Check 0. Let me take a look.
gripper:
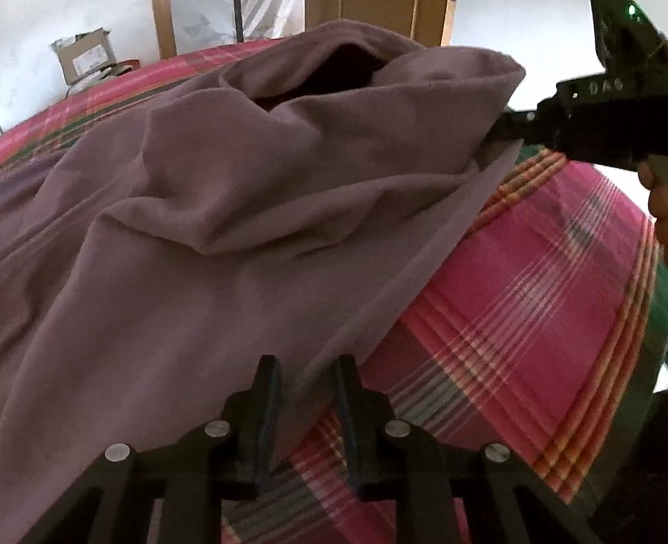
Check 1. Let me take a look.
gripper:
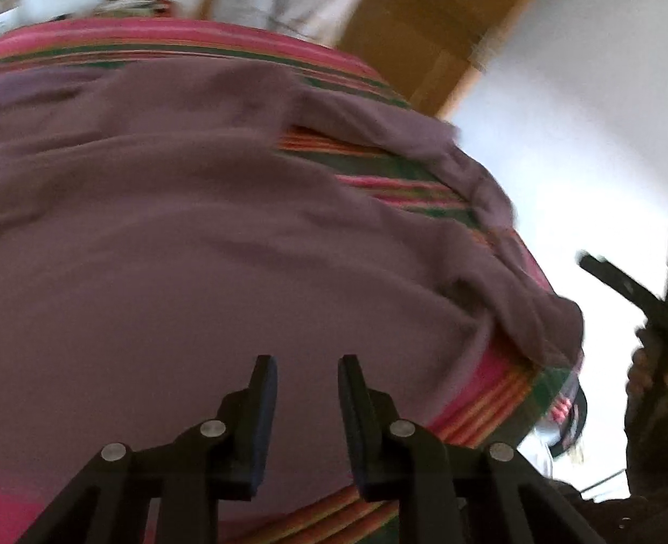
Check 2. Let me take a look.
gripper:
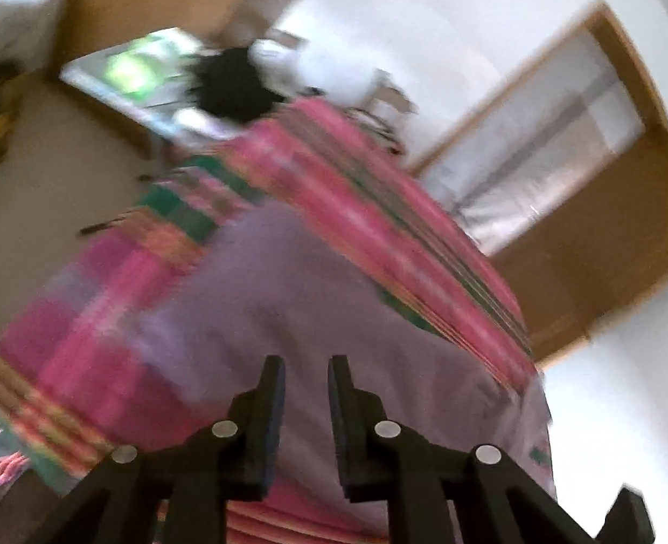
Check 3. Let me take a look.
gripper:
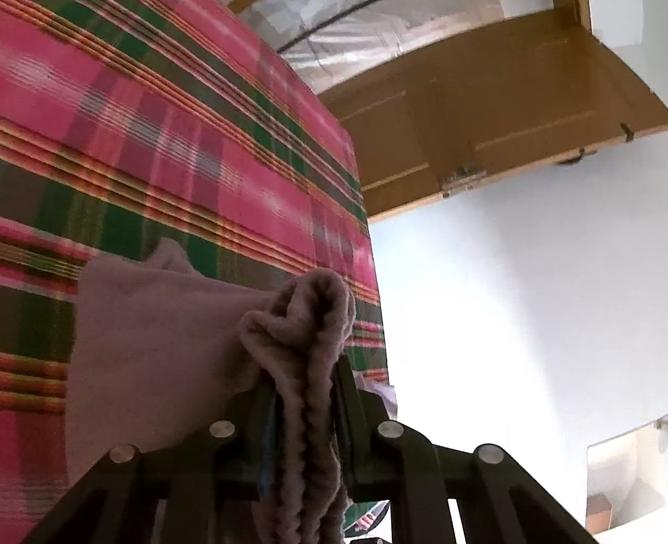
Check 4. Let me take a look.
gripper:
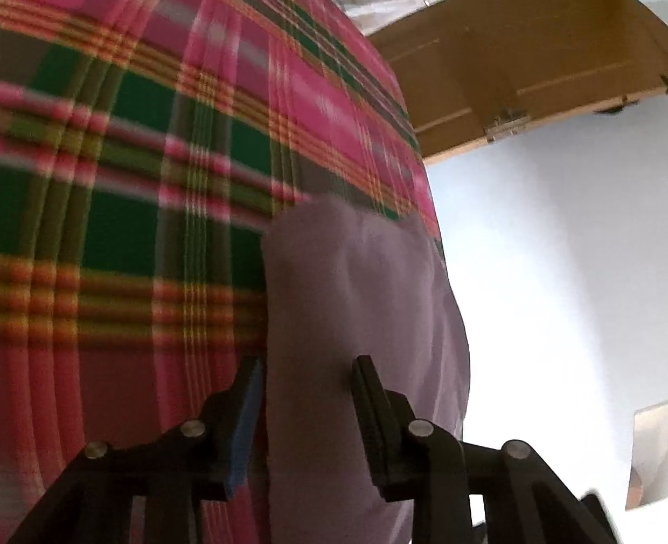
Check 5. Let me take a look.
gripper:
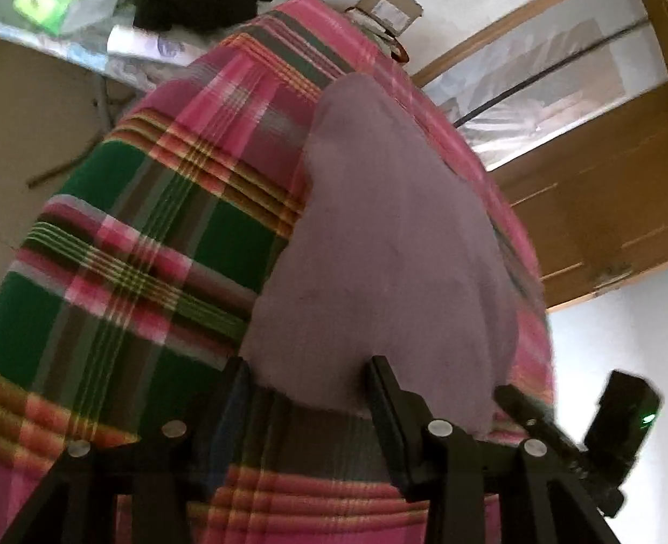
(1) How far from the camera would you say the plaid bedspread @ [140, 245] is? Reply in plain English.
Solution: It's roughly 4.7 in from the lens.
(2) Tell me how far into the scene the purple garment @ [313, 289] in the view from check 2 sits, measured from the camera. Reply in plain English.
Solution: The depth is 8.8 in.
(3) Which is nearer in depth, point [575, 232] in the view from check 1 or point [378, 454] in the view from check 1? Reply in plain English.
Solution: Point [378, 454] in the view from check 1 is nearer.
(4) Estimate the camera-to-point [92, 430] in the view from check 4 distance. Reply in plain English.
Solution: Maybe 3.4 in.
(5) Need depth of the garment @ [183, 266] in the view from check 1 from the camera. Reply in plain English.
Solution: The garment @ [183, 266] in the view from check 1 sits about 6.6 in away.
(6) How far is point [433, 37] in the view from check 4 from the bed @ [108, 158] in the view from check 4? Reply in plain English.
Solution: Somewhere around 65.6 in.
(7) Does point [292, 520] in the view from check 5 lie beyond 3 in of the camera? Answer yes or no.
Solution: Yes
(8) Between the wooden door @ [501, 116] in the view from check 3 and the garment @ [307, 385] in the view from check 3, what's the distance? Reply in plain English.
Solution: Somewhere around 55.1 in.
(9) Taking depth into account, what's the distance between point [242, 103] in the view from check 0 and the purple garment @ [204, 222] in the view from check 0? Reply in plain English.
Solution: I get 2.5 in.
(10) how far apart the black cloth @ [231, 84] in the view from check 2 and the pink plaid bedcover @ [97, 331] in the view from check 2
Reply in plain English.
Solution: My estimate is 24.3 in.
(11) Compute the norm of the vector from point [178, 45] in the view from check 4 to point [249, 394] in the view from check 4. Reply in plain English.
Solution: About 8.0 in, straight-line.
